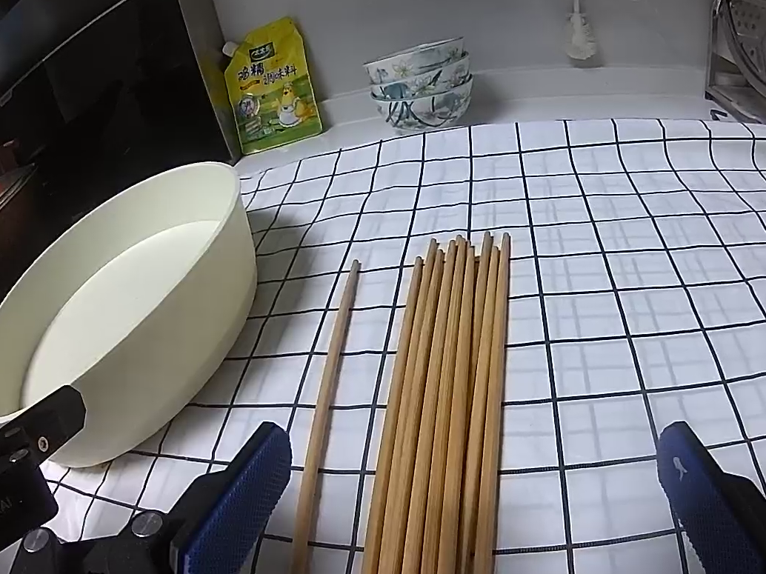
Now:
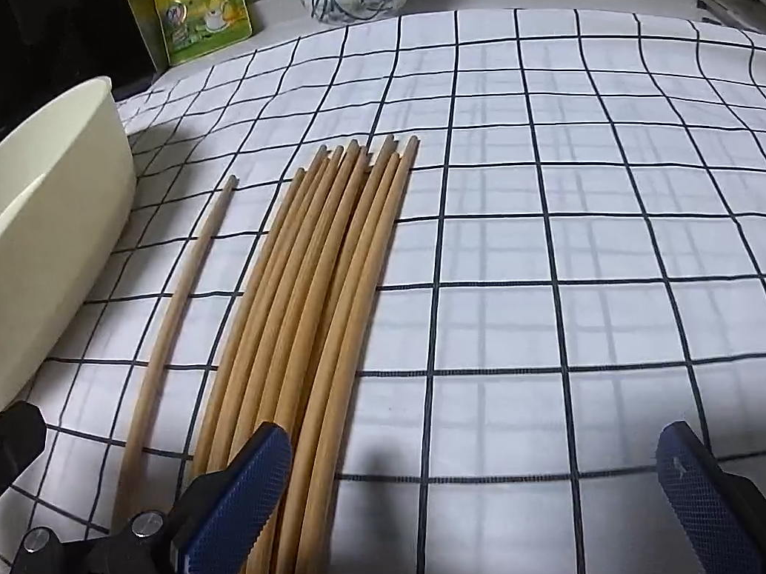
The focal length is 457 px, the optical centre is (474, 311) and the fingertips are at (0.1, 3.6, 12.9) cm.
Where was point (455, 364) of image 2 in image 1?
[570, 393]
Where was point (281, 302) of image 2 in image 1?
[436, 358]
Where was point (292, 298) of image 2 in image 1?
[445, 354]
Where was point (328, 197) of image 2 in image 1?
[453, 281]
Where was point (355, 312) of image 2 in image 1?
[494, 364]
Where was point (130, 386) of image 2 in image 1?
[297, 424]
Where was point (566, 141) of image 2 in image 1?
[621, 234]
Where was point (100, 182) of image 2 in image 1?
[242, 257]
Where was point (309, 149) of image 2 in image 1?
[419, 241]
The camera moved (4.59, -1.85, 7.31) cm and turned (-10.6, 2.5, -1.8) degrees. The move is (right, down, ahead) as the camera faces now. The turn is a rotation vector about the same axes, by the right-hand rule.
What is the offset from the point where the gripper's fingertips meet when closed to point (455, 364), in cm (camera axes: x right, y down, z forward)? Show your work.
Same point in image 1: (570, 393)
Lens distortion: small
Corrected for the turn = (570, 393) rotated by (10.6, -2.5, 1.8) degrees = (547, 310)
Disparity in x = 547 - 455 = 92 px
Pixels from centre = 547 - 474 = 73 px
Depth = (focal length × move right - pixels from centre × move ahead) / disparity = (457 × 4.59 - 73 × 7.31) / 92 = (2097.63 - 533.63) / 92 = 1564 / 92 = 17.0 cm
Right of the camera = (x - centre x) × depth / focal length = (455 - 474) × 17.0 / 457 = -0.7 cm
Down from the camera = (y - centre y) × depth / focal length = (364 - 311) × 17.0 / 457 = 2.0 cm
From the fingertips = (right, down, depth) - fingertips = (-0.7, 2.0, 17.0) - (0.1, 3.6, 12.9) = (-0.8, -1.6, 4.1) cm
If I closed now, would that point be between the fingertips? no
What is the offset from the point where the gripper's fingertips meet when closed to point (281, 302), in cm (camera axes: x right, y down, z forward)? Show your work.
Same point in image 1: (436, 358)
Lens distortion: too large to triangulate
Estimated depth ≈ 17.5 cm
Right of the camera ≈ -7.9 cm
Down from the camera ≈ -0.4 cm
From the fingertips = (right, down, depth) - fingertips = (-7.9, -0.4, 17.5) - (0.1, 3.6, 12.9) = (-8.0, -4.0, 4.6) cm
If I closed now, would that point be between the fingertips? no
